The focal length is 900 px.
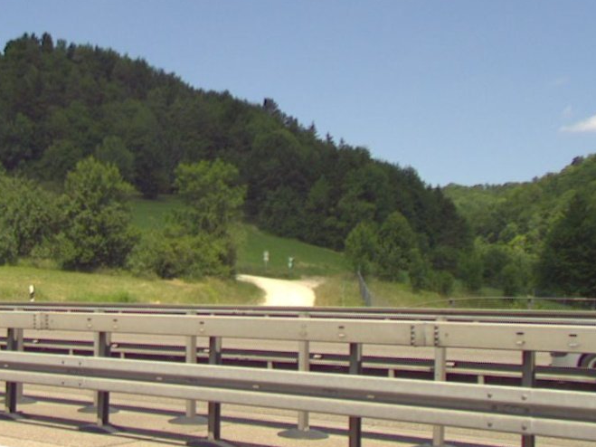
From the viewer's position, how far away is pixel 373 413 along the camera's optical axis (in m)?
6.97

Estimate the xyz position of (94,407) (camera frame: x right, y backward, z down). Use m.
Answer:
(-2.31, -10.12, 2.06)

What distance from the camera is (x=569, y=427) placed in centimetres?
632

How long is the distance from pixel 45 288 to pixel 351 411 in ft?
197

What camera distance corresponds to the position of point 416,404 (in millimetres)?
6886

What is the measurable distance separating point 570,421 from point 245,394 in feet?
7.97

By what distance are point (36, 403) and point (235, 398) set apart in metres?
4.66

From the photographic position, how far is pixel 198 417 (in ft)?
32.2

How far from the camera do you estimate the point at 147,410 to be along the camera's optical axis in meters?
10.7

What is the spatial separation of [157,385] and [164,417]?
2.27m

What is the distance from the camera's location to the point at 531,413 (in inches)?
258

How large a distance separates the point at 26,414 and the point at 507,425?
5.58 m

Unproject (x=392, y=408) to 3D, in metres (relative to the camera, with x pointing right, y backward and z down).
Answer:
(0.66, -6.96, 1.33)

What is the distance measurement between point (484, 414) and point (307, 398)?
1299 millimetres

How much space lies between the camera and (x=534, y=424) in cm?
642

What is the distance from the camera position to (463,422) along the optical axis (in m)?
6.64

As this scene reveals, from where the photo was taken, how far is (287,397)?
24.0 ft

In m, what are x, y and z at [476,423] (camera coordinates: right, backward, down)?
(1.18, -6.63, 1.34)
